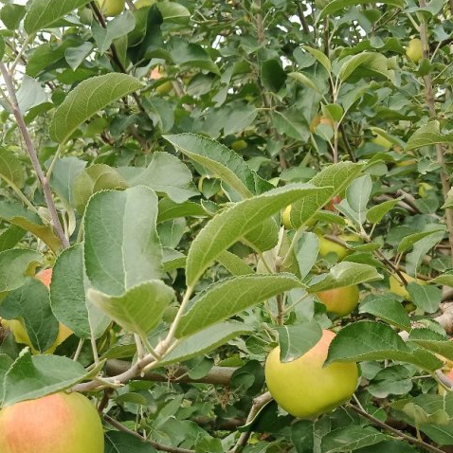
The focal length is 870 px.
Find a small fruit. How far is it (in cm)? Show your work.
Pixel: (310, 380)
Edge pixels: (265, 382), (358, 378)
Apparent size = √((358 - 265)² + (382 - 378)²) = 93 px
Real size ≈ 7.0 cm
Distance from the camera = focal length · real size / apparent size = 870 · 7.0 / 93 = 65.5 cm
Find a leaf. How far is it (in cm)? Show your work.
Pixel: (236, 226)
Edge pixels: (186, 262), (310, 185)
Apparent size = √((310 - 186)² + (262 - 185)²) = 146 px
Real size ≈ 7.4 cm
Distance from the camera = focal length · real size / apparent size = 870 · 7.4 / 146 = 44.1 cm
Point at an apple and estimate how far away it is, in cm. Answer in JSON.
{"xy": [49, 442], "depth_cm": 59.6}
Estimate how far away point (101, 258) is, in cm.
46.6
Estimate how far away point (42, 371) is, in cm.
49.1
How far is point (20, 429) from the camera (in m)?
0.602
